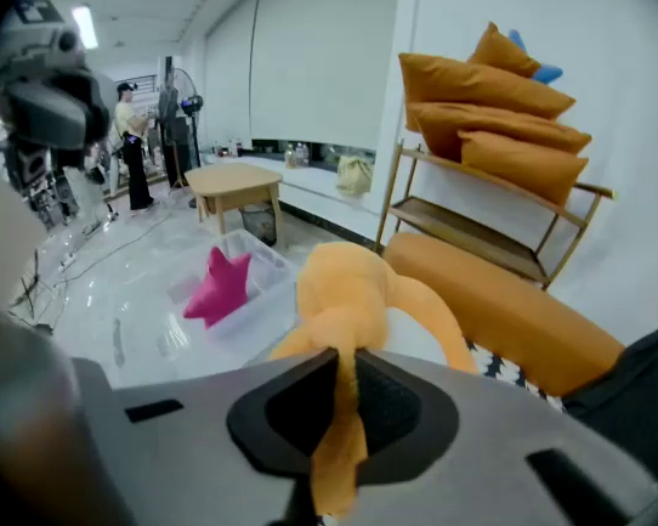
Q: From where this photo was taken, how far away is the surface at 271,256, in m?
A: 0.705
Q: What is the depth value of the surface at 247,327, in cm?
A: 53.3
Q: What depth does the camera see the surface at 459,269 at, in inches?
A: 10.6
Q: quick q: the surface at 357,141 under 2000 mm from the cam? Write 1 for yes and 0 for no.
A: 1
